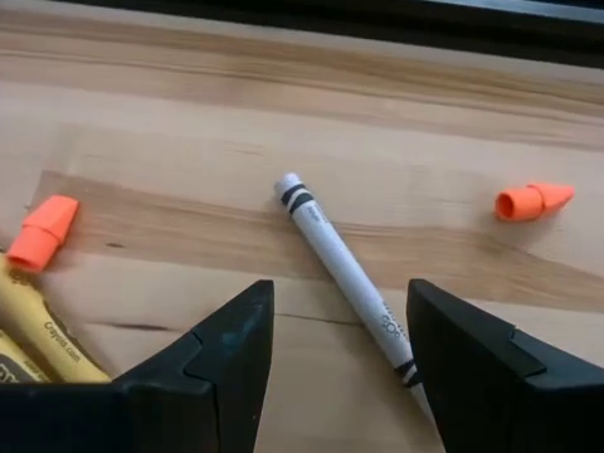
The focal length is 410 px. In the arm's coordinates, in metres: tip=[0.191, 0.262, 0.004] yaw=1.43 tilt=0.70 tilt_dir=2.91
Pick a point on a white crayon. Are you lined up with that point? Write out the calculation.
White crayon: pixel (349, 277)
Going straight down, the gripper lands at: (336, 309)
Error right in the picture ≈ 0.003 m
Error up in the picture ≈ 0.008 m
Picture right, in the arm's axes = (cos(yaw), sin(yaw)) = (cos(1.43), sin(1.43)) = (0.140, 0.990)
Picture up, in the arm's axes = (-sin(yaw), cos(yaw)) = (-0.990, 0.140)
Move = error right × picture right + error up × picture up = 0.003 × (0.140, 0.990) + 0.008 × (-0.990, 0.140) = (-0.007, 0.004) m
Target = tip + move = (0.191, 0.262) + (-0.007, 0.004) = (0.184, 0.266) m
Length of the move = √((-0.007)² + 0.004²) = 0.008 m
Lined up (within 0.02 m)? 0.008 < 0.02, so yes
